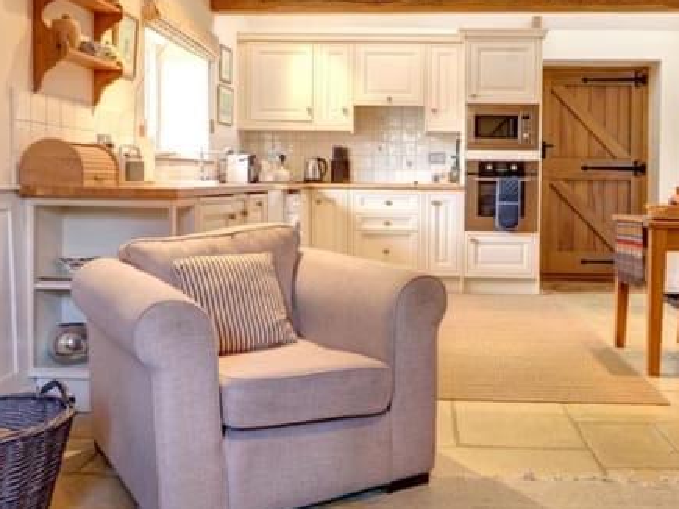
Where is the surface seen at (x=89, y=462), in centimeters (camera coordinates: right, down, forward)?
(-84, 70, 284)

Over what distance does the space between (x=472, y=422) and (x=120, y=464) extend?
1.43 meters

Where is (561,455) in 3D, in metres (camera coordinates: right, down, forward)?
(0.77, 0.69, 2.91)

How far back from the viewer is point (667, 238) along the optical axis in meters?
4.10

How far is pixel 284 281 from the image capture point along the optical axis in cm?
296

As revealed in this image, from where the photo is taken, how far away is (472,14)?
659 centimetres

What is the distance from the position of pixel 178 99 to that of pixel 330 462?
3.69 meters

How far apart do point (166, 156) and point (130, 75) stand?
0.75 m

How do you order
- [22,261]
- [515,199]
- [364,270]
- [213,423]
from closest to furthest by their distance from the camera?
[213,423] → [364,270] → [22,261] → [515,199]

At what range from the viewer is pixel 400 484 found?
2544 mm

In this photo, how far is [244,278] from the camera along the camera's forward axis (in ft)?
8.94

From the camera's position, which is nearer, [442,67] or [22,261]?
[22,261]

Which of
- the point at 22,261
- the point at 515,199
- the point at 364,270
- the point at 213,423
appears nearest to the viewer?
the point at 213,423

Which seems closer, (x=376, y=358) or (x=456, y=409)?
(x=376, y=358)

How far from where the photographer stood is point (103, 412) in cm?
265

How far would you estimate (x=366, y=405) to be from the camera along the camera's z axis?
2.37m

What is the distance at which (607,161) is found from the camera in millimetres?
7750

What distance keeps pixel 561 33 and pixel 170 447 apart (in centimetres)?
632

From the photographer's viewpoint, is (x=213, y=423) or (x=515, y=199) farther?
(x=515, y=199)

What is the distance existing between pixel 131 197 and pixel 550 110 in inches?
214

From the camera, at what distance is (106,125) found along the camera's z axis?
13.9 feet

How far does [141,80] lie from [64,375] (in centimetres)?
192

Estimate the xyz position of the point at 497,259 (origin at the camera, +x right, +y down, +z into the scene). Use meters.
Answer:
(1.30, 0.05, 6.93)
